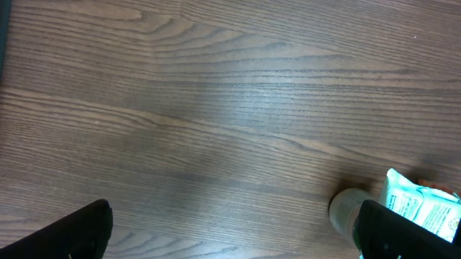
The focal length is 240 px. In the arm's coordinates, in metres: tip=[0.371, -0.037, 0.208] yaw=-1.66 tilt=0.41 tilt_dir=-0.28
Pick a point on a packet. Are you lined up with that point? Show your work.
Packet: at (421, 203)
Where the gripper would land: (217, 146)
Gap right in the picture ≈ 0.252 m
Gap up in the picture ≈ -0.064 m
Picture right, in the arm's axes = (cos(yaw), sin(yaw)) = (cos(-1.66), sin(-1.66)) = (-0.089, -0.996)
Picture up, in the arm's axes = (-sin(yaw), cos(yaw)) = (0.996, -0.089)
Move = gap right × picture right + gap up × picture up = 0.252 × (-0.089, -0.996) + (-0.064) × (0.996, -0.089) = (-0.086, -0.245) m
Goal = tip + move = (0.371, -0.037) + (-0.086, -0.245) = (0.285, -0.282) m
Length of the move = √((-0.086)² + (-0.245)²) = 0.260 m
Lined up (within 0.02 m)? 0.260 ≥ 0.02, so no
